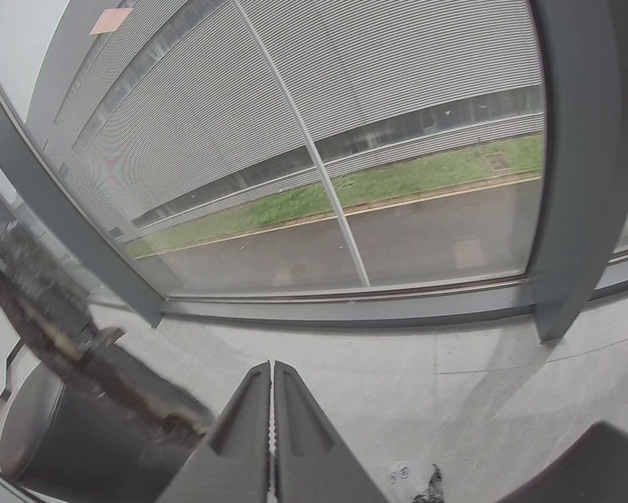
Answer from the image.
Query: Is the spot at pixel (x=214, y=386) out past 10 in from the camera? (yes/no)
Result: Yes
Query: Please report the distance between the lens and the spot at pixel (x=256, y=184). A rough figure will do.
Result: That's 50 cm.
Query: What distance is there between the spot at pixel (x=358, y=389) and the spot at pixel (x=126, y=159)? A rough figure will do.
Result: My estimate is 85 cm.
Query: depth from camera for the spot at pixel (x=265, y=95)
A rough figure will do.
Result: Looks like 37 cm.
